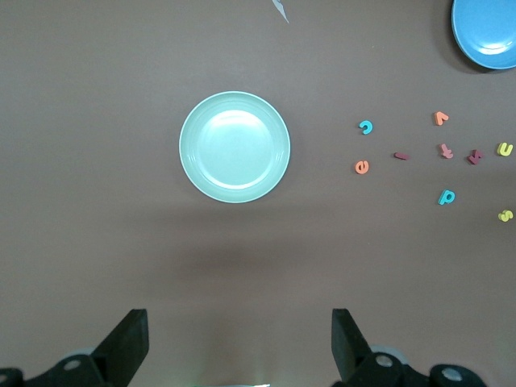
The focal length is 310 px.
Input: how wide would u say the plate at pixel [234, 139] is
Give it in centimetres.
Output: 19.7
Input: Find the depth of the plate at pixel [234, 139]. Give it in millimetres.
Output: 575
